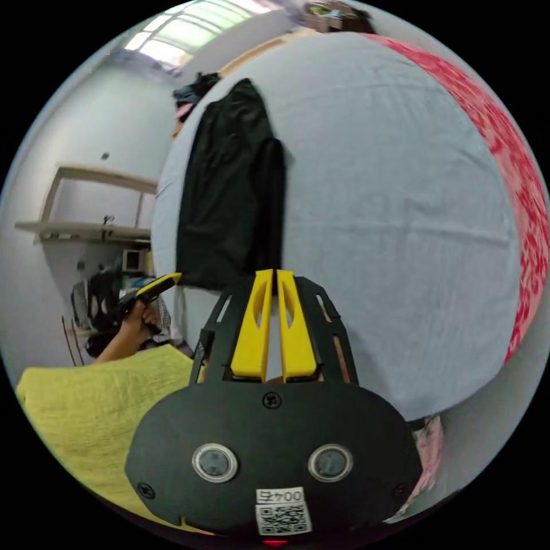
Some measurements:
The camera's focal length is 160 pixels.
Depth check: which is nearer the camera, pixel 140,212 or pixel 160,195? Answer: pixel 160,195
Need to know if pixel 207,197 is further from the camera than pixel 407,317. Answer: yes
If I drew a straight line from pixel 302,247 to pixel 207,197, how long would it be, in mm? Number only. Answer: 317
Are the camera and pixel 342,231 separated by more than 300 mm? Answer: no
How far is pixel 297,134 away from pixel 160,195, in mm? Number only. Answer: 775
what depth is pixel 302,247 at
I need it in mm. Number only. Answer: 258
